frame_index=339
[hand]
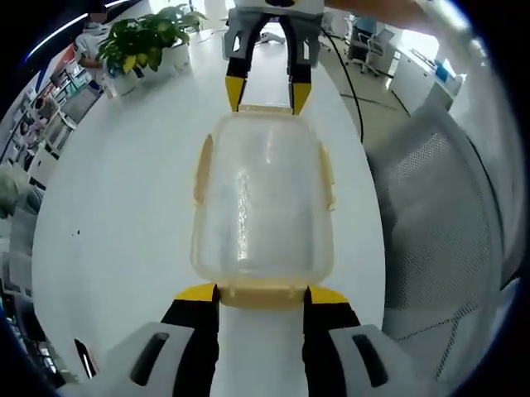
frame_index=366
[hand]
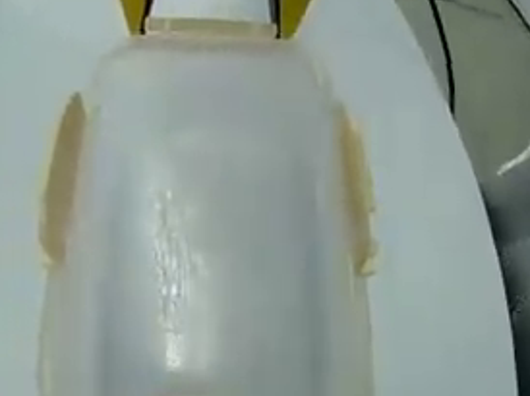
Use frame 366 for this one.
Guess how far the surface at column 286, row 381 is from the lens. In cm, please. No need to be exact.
Around 16 cm
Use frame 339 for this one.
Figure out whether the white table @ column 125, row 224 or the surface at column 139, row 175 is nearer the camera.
The white table @ column 125, row 224
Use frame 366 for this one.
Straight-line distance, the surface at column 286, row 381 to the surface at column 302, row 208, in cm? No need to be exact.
Around 8 cm
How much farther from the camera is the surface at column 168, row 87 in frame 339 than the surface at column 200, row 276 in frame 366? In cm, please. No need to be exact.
24 cm
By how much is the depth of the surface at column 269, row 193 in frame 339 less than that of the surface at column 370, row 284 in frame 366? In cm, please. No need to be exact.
3 cm
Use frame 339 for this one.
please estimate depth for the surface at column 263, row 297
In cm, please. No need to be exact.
Around 11 cm
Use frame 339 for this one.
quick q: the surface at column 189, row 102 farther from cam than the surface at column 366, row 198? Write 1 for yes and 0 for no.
1
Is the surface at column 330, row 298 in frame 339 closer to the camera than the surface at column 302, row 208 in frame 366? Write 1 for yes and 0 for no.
1
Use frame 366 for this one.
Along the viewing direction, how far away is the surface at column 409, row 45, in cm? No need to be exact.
Around 32 cm
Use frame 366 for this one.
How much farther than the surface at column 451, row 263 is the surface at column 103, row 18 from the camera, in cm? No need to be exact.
Around 7 cm
